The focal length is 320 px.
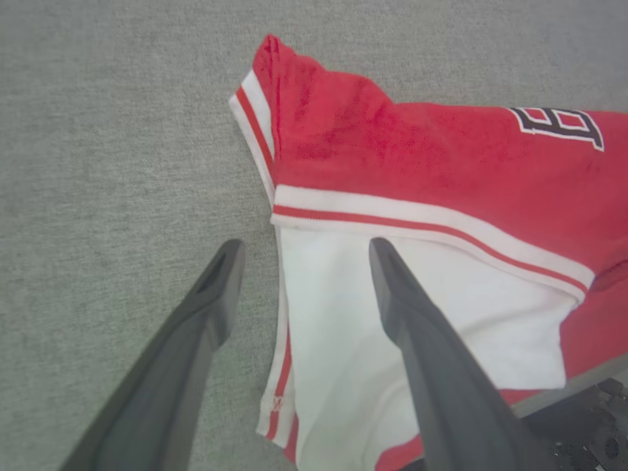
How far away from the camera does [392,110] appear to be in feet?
0.521

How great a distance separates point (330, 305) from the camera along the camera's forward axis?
14.9 cm

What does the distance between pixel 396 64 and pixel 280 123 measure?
0.274 ft

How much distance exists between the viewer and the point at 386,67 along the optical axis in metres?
0.176

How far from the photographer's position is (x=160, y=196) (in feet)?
0.465

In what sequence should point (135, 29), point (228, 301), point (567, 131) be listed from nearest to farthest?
point (228, 301), point (135, 29), point (567, 131)

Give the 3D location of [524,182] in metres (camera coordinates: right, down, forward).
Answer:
(0.119, -0.030, 0.176)

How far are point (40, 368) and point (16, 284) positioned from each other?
0.034m

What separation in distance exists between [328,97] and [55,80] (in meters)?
0.126

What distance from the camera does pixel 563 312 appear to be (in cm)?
16.9

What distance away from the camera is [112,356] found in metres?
0.130

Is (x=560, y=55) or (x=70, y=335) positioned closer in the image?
(x=70, y=335)

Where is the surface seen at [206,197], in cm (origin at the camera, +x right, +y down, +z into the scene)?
(-4.8, -1.8, 14.5)

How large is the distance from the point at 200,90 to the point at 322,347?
13.4 cm

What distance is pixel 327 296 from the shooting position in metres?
0.149

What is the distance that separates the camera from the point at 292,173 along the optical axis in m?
0.147

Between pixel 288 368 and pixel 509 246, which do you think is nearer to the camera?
pixel 288 368

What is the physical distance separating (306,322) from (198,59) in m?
0.139

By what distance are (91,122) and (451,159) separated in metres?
0.174

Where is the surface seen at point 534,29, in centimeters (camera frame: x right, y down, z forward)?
(15.3, -14.3, 20.7)

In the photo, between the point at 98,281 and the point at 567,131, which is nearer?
the point at 98,281

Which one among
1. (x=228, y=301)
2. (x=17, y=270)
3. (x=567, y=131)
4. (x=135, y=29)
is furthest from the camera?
(x=567, y=131)

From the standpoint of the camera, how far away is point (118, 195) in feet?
0.453
